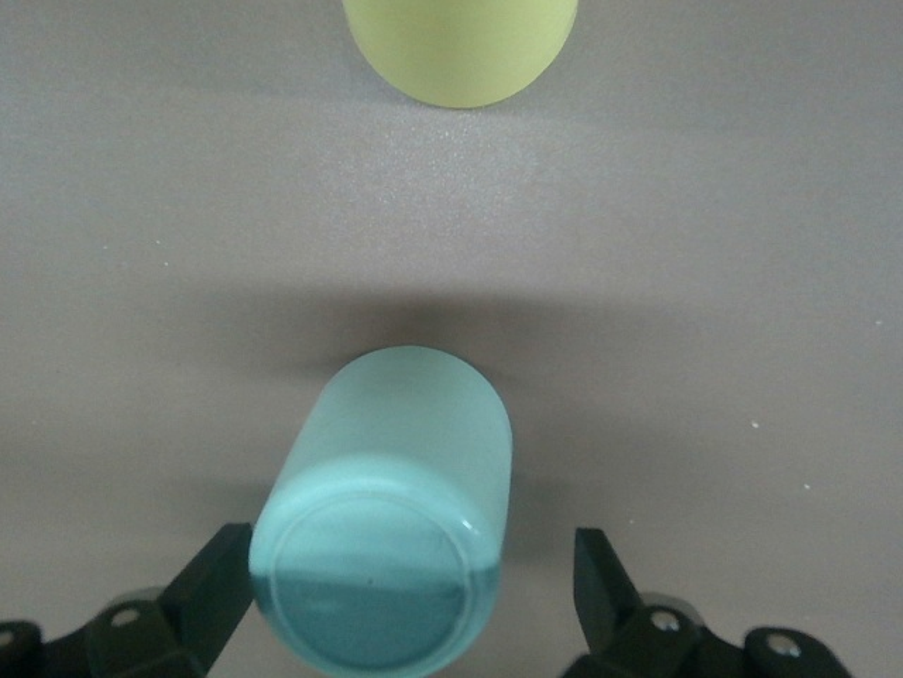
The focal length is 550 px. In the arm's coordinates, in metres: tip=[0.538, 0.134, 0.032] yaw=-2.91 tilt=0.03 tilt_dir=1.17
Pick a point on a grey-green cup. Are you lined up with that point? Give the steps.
Grey-green cup: pixel (388, 530)
Going straight down, the gripper lands at: (419, 540)
Error right in the image ≈ -0.002 m
Error up in the image ≈ 0.026 m
Image right, in the arm's axes = (cos(yaw), sin(yaw)) = (cos(-2.91), sin(-2.91)) = (-0.973, -0.230)
Image up, in the arm's axes = (-sin(yaw), cos(yaw)) = (0.230, -0.973)
Move = error right × image right + error up × image up = -0.002 × (-0.973, -0.230) + 0.026 × (0.230, -0.973) = (0.008, -0.025) m
Goal = tip + move = (0.538, 0.134) + (0.008, -0.025) = (0.546, 0.109) m
Distance to move = √(0.008² + (-0.025)²) = 0.026 m
Lined up (within 0.02 m)? 0.026 ≥ 0.02, so no
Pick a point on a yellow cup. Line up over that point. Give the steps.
Yellow cup: pixel (459, 50)
Going straight down, the gripper lands at: (419, 540)
Error right in the image ≈ 0.014 m
Error up in the image ≈ 0.137 m
Image right, in the arm's axes = (cos(yaw), sin(yaw)) = (cos(-2.91), sin(-2.91)) = (-0.973, -0.230)
Image up, in the arm's axes = (-sin(yaw), cos(yaw)) = (0.230, -0.973)
Move = error right × image right + error up × image up = 0.014 × (-0.973, -0.230) + 0.137 × (0.230, -0.973) = (0.018, -0.137) m
Goal = tip + move = (0.538, 0.134) + (0.018, -0.137) = (0.556, -0.003) m
Distance to move = √(0.018² + (-0.137)²) = 0.138 m
Lined up to begin with (within 0.02 m)? 0.138 ≥ 0.02, so no
